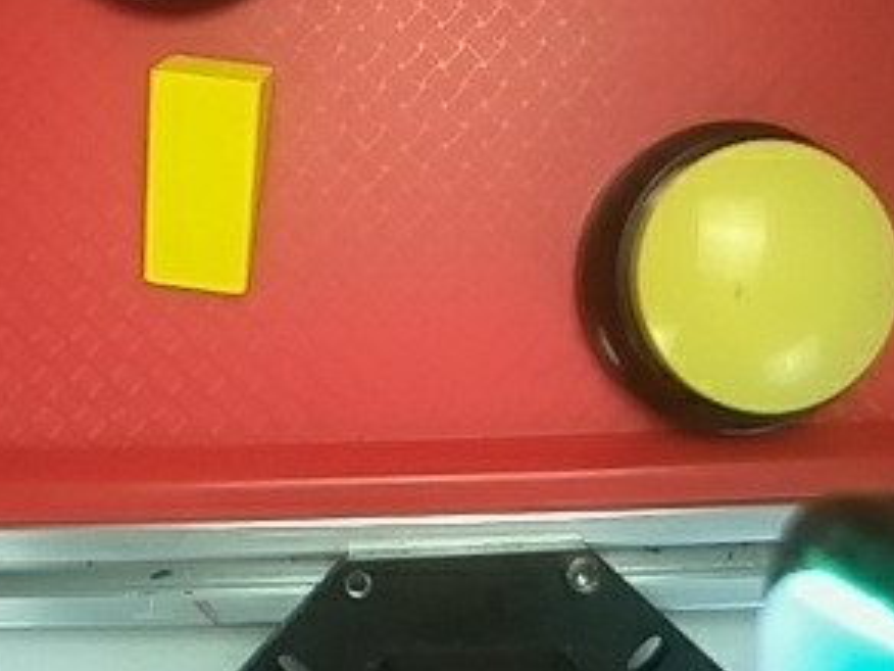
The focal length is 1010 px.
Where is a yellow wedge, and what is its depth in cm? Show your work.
Position in the image: (209, 173)
Opposite edges: (192, 289), (211, 63)
Size in the image = sqrt((211 - 192)**2 + (289 - 63)**2) = 227 px
Actual size ~ 6.1 cm
Depth = focal length * actual size / size in the image = 1010 * 6.1 / 227 = 27.1 cm
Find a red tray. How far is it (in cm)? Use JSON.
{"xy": [411, 433], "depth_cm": 28.3}
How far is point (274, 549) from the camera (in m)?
0.283
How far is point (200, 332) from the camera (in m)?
0.282
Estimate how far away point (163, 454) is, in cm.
27.8
